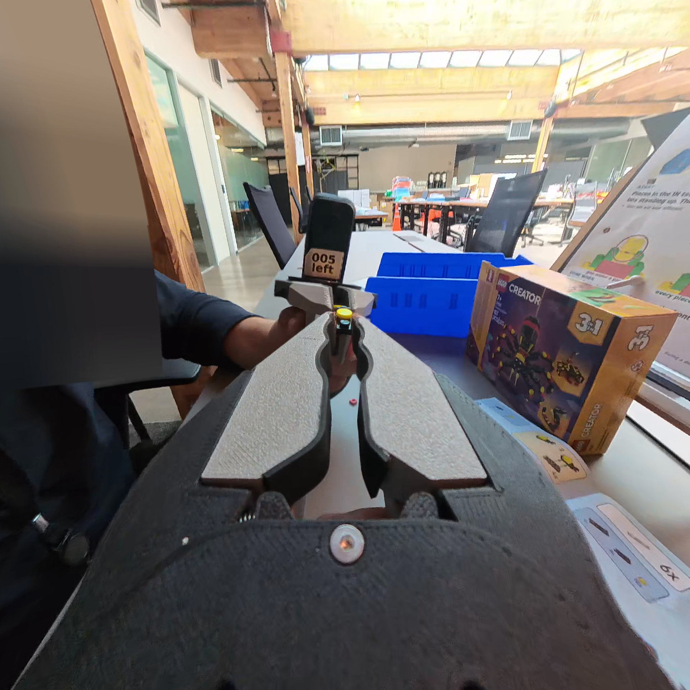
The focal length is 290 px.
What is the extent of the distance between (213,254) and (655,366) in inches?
198.37

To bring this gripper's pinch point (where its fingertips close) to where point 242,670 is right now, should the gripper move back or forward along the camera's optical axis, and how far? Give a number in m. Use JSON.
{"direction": "back", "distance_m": 0.115}

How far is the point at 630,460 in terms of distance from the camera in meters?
0.264

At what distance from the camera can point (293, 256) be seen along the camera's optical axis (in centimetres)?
122.5

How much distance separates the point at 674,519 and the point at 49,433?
0.527 m

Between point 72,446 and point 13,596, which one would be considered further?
point 72,446

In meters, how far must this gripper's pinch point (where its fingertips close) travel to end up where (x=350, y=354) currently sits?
0.094

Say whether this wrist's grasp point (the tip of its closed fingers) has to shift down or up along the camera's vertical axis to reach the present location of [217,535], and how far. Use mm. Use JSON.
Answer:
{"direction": "down", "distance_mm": 47}

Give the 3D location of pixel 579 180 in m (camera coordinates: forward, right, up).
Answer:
(4.992, 4.044, 2.835)

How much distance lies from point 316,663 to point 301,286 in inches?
7.35

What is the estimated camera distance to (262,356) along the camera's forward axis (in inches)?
14.18

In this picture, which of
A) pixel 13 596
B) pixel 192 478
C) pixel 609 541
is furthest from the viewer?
pixel 13 596

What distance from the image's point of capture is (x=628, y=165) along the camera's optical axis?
4.647 metres

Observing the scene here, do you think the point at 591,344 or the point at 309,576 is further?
the point at 591,344

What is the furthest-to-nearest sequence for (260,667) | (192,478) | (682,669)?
(682,669)
(192,478)
(260,667)

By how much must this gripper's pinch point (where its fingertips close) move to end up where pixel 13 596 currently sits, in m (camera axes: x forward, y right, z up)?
(0.075, -0.260, -0.212)

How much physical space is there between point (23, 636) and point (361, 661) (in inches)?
14.85

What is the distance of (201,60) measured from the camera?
13.476 feet

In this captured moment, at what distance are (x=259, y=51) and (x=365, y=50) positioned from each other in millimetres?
1449

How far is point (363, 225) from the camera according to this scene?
11.307 ft

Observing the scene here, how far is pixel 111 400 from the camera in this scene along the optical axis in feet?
1.718

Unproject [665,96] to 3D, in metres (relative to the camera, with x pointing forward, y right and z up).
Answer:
(4.816, 5.330, 4.128)

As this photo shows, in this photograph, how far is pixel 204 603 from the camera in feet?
0.141

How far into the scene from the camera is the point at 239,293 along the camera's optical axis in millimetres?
3302

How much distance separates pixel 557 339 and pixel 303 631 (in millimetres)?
300

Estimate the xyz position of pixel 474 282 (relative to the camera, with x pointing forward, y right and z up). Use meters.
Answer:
(0.433, 0.193, 0.094)

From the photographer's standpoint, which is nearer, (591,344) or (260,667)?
(260,667)
